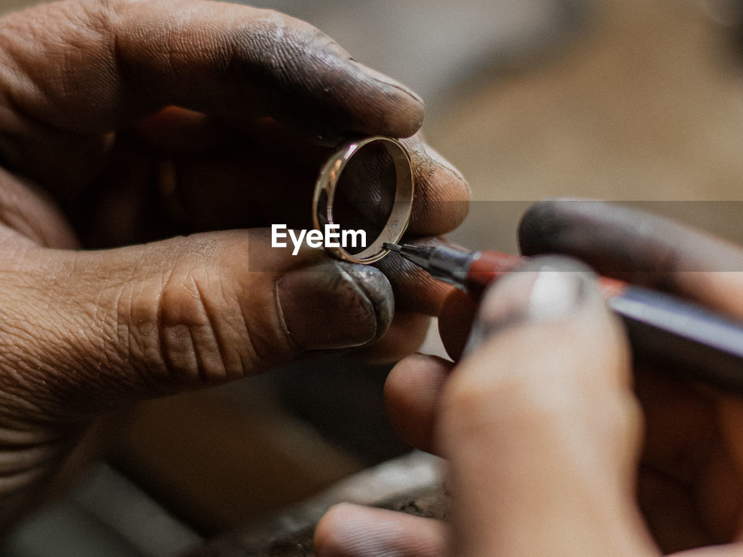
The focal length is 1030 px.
* **the spot at pixel (x=695, y=261) depth value:** 0.16 m
* **the gold ring depth value:** 0.18 m
* **the spot at pixel (x=614, y=374) depth value:** 0.12 m
* **the spot at pixel (x=366, y=199) depth value:** 0.18 m
